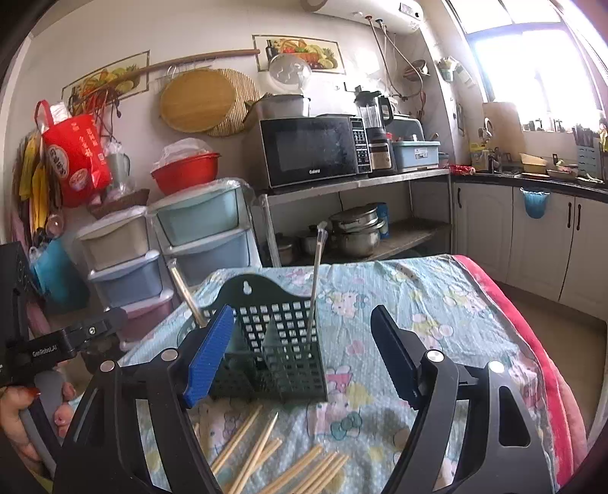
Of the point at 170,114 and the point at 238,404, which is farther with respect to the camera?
the point at 170,114

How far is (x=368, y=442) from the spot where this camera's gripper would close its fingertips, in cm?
19.6

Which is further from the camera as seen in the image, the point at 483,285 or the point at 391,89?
the point at 391,89

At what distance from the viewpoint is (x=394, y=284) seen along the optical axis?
50.3 cm

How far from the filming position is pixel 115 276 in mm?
646

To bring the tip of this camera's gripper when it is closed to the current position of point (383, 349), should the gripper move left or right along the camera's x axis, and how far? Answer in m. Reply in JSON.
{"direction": "right", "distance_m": 0.034}

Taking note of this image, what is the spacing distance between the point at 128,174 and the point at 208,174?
19.64 inches

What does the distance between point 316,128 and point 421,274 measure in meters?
0.658

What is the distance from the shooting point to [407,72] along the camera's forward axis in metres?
1.238

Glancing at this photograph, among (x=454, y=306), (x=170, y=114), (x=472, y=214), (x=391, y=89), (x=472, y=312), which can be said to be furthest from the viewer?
(x=391, y=89)

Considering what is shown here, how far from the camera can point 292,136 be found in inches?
31.11

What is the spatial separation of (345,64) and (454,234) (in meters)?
1.334

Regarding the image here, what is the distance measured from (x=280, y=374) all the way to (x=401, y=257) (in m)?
1.167

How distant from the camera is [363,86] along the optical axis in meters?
1.246

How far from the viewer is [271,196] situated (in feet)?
2.547

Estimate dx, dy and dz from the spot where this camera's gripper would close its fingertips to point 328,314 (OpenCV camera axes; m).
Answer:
(0.051, 0.090, 0.317)

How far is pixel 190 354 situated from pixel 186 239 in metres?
0.780

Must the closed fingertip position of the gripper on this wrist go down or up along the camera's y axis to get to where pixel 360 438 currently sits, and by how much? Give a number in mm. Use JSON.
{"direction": "down", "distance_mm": 173}

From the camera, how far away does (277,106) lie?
74.3cm

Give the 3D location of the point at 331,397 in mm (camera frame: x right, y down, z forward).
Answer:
(38, 191, 257)

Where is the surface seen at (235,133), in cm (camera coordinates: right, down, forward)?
(-32.6, -56.6, 100.7)

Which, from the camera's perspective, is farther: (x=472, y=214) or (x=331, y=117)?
(x=472, y=214)

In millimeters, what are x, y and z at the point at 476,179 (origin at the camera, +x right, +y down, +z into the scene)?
(1022, -408, 1038)

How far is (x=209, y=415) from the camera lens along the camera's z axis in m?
0.241

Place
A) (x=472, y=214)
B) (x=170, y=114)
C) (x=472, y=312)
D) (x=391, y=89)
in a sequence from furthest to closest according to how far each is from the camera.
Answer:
(x=391, y=89), (x=472, y=214), (x=170, y=114), (x=472, y=312)

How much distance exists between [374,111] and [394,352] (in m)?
1.165

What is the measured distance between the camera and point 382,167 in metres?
0.986
